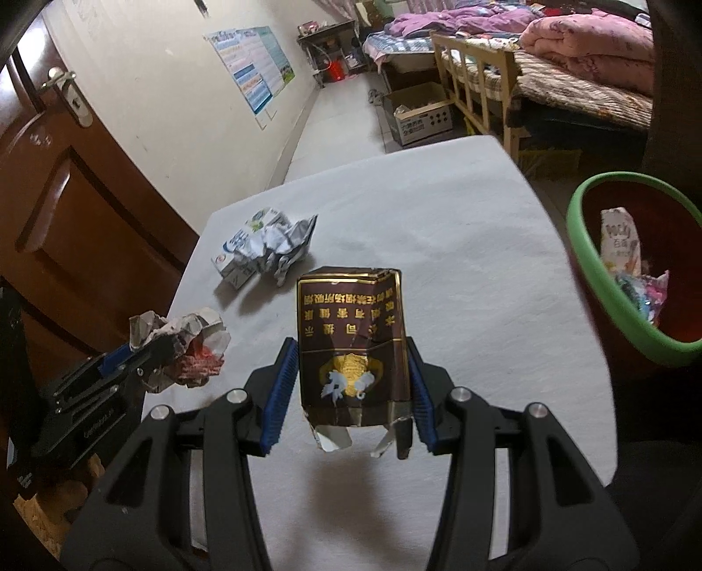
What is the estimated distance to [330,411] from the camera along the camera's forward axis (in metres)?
0.097

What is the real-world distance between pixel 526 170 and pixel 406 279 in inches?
27.14

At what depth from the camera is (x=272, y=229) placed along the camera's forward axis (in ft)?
0.960

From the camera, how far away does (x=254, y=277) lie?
1.083 ft

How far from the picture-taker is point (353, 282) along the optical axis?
119 mm

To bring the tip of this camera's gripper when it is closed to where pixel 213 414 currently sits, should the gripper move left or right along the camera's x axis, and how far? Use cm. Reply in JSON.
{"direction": "left", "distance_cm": 4.1}

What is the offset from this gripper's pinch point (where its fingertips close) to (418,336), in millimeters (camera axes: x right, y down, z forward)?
(57, 13, 86)

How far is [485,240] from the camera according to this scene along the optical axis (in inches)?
9.50

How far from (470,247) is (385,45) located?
1438 millimetres

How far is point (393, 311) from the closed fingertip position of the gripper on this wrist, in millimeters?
34

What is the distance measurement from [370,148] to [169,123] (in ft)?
3.220

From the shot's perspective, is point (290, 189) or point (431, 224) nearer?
point (431, 224)

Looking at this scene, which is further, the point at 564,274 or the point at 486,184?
the point at 486,184

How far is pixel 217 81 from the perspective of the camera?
0.912 m

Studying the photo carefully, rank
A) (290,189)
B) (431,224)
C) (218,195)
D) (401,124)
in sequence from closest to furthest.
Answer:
(431,224) < (290,189) < (218,195) < (401,124)

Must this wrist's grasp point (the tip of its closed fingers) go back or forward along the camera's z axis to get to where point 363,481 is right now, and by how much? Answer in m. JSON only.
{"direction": "forward", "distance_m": 0.031}

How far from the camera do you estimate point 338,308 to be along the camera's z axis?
0.115 metres

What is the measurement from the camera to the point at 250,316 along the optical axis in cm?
29.5

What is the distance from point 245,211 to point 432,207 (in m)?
0.315

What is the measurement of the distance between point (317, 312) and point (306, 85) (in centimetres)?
276.3

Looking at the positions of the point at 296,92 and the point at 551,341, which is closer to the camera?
the point at 551,341

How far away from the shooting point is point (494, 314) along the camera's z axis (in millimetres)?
200

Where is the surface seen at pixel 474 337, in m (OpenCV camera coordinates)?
(0.100, 0.049, 0.196)

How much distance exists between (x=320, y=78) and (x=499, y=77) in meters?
2.751

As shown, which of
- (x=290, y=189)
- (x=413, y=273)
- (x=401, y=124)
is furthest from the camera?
(x=401, y=124)

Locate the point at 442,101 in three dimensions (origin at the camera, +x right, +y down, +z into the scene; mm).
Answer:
(441, -817, 1018)

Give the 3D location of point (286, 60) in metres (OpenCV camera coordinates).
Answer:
(-0.535, -1.858, 1.745)
